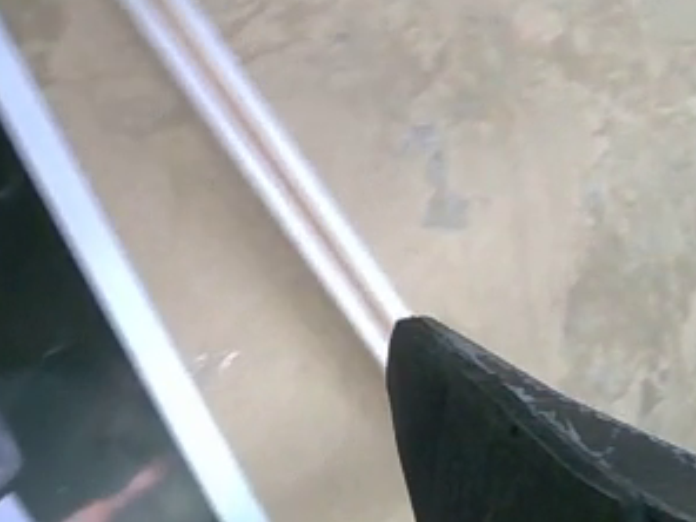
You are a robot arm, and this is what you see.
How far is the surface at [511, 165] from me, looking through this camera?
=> 55.5 centimeters
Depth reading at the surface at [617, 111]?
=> 61.8 centimeters
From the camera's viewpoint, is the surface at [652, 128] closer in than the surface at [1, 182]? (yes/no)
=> No
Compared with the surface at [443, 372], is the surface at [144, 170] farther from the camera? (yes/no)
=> Yes
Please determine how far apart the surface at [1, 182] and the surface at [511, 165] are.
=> 28.5 centimeters
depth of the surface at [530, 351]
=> 54.7 centimeters
